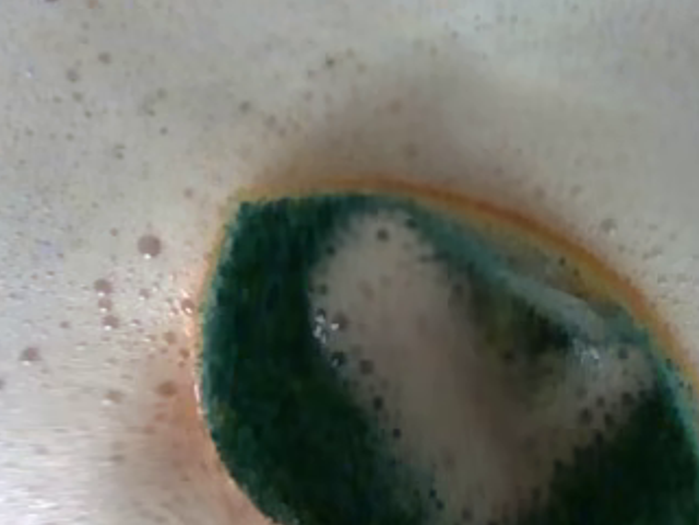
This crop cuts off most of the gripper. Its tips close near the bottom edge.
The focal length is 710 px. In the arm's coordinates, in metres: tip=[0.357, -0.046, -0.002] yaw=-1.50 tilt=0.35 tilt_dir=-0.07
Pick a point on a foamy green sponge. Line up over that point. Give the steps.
Foamy green sponge: pixel (295, 394)
Going straight down, the gripper lands at: (442, 515)
Gap right in the image ≈ -0.018 m
Gap up in the image ≈ 0.020 m
Image right, in the arm's axes = (cos(yaw), sin(yaw)) = (cos(-1.50), sin(-1.50)) = (0.071, -0.997)
Image up, in the arm's axes = (-sin(yaw), cos(yaw)) = (0.997, 0.071)
Move = gap right · image right + gap up · image up = -0.018 · (0.071, -0.997) + 0.020 · (0.997, 0.071) = (0.019, 0.019) m
Target = tip + move = (0.357, -0.046) + (0.019, 0.019) = (0.376, -0.027) m
Distance to move = √(0.019² + 0.019²) = 0.027 m
Lined up before moving (within 0.02 m)? 0.027 ≥ 0.02, so no
